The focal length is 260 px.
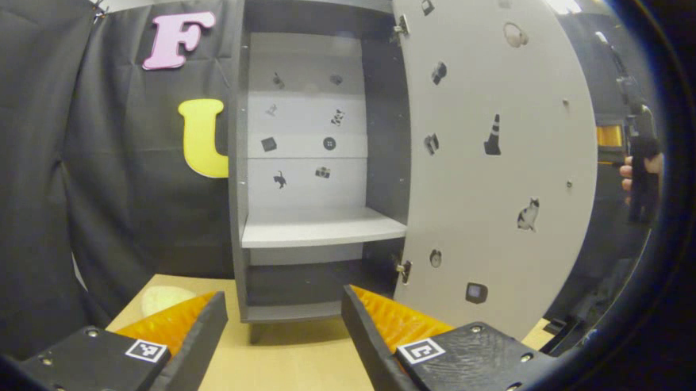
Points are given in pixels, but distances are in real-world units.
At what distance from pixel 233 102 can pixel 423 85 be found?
36.3 cm

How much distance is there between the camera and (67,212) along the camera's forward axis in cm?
51.4

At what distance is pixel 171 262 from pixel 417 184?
86.9 centimetres

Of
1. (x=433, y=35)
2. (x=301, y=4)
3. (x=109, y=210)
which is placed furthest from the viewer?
(x=109, y=210)

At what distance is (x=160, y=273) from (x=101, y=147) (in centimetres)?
60.0

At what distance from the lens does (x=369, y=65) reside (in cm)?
69.9

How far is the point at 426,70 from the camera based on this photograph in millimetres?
417

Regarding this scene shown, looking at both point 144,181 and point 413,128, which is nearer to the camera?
point 413,128

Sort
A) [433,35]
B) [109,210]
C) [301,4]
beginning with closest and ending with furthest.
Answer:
[433,35]
[301,4]
[109,210]

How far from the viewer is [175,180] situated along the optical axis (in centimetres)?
70.7

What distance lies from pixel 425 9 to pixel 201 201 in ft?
2.940

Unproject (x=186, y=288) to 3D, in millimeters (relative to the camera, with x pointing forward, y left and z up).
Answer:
(706, 531, -395)

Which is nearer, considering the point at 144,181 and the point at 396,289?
the point at 396,289

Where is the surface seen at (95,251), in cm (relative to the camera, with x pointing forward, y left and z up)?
(59.5, 93.5, -29.8)

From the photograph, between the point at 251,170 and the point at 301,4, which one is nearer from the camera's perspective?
the point at 301,4

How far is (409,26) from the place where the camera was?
424mm

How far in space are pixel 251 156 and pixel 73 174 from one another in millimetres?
740

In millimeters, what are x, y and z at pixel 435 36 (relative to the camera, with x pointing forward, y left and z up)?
(360, -184, 310)

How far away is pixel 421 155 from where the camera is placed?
1.582ft

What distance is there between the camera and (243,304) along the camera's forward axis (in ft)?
1.487

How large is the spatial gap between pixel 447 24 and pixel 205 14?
972mm

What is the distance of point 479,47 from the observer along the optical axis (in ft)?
0.911

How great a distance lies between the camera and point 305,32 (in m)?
0.663
